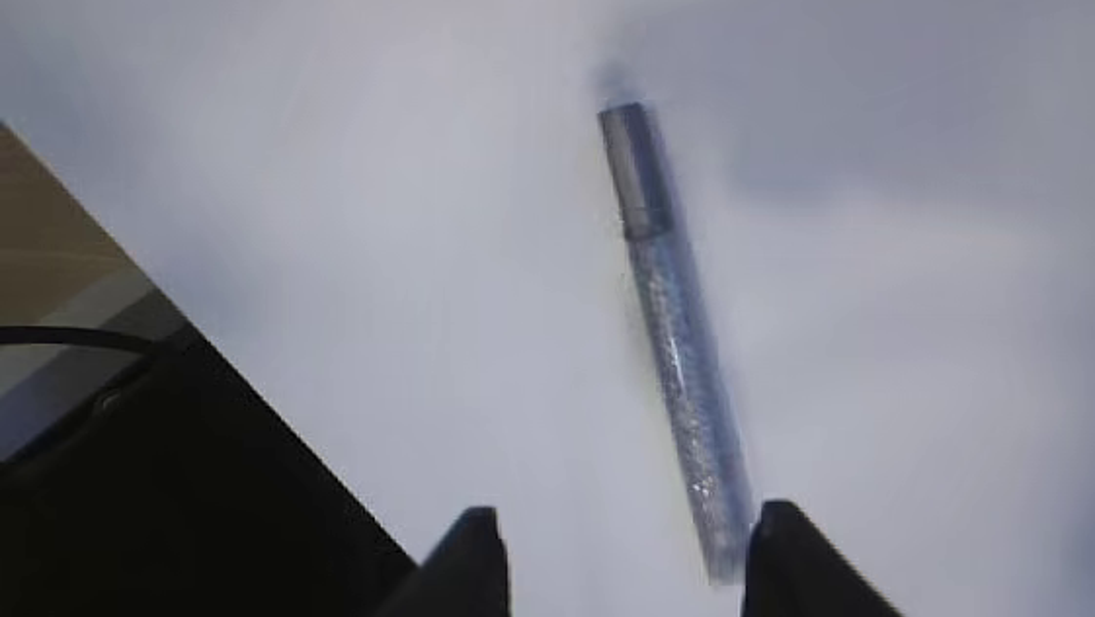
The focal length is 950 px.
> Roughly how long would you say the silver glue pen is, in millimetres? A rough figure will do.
Around 130 millimeters
